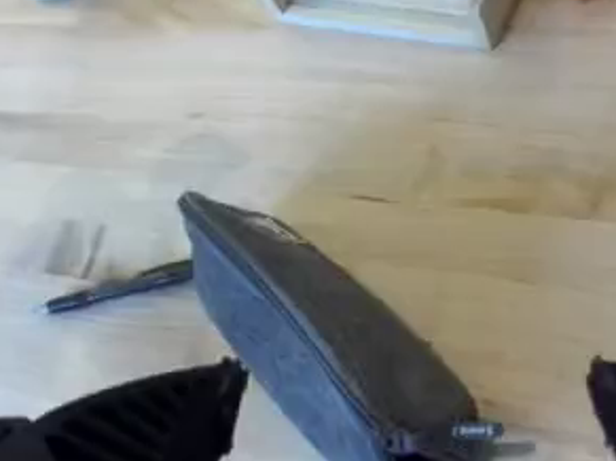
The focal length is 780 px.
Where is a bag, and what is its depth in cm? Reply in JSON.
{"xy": [327, 354], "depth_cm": 39.3}
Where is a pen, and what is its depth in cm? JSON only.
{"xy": [119, 286], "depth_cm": 56.4}
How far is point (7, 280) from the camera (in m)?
0.610
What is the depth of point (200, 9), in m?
0.652
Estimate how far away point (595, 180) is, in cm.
48.3
